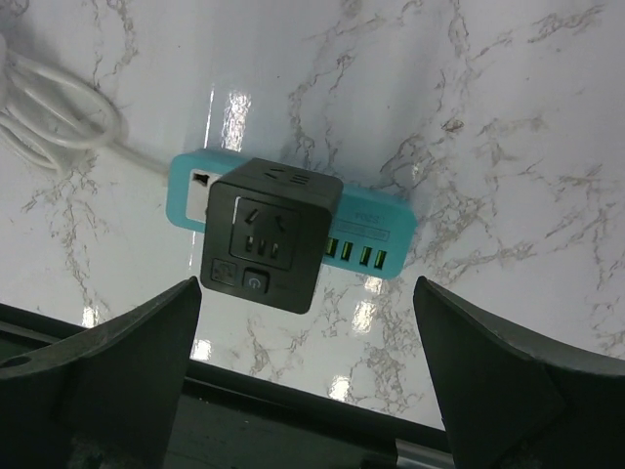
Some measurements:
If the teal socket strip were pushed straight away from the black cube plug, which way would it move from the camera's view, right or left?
right
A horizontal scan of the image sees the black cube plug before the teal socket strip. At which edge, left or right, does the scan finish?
right
